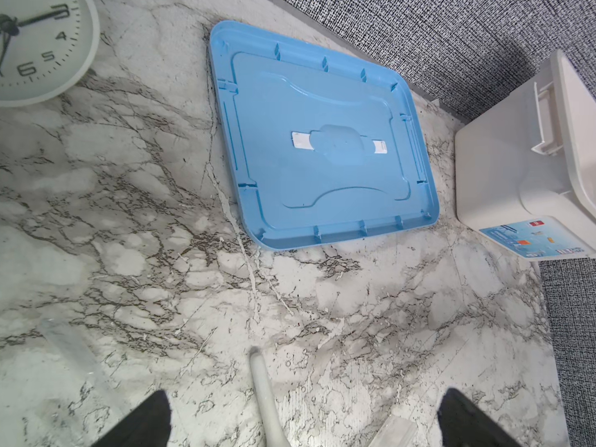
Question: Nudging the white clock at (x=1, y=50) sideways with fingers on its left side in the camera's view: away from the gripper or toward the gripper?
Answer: toward the gripper

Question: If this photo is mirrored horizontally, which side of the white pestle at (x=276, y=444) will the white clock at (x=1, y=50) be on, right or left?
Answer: right

